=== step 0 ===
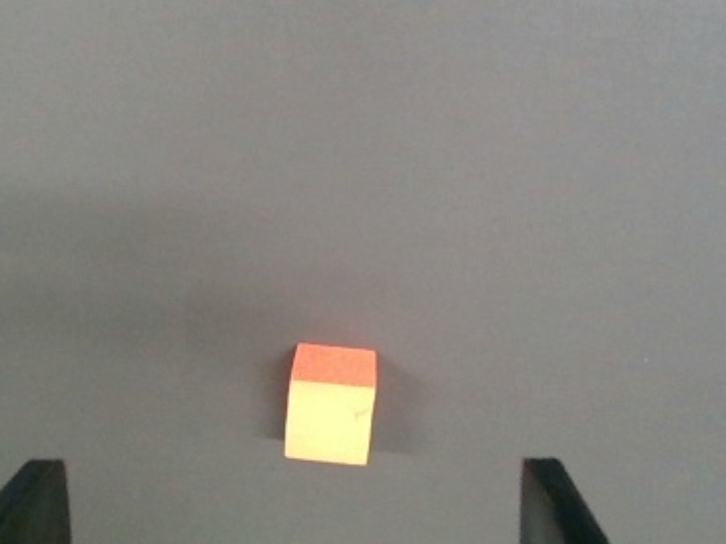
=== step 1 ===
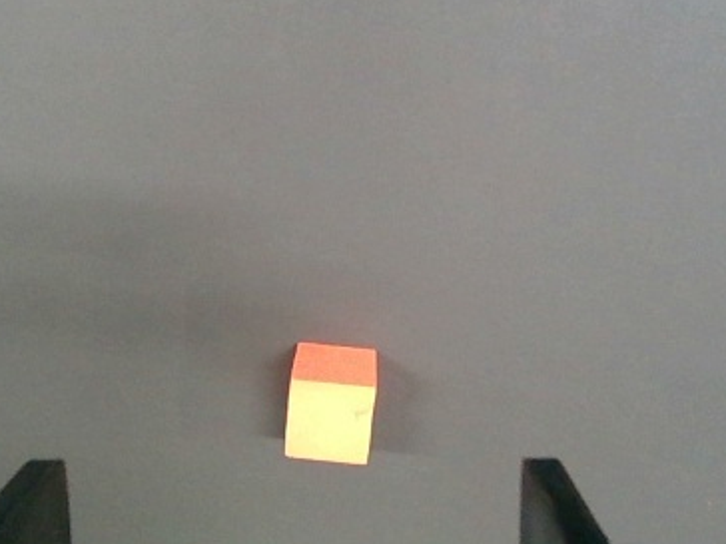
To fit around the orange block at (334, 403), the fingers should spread 6 centimetres.
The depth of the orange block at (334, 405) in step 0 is 54 centimetres.
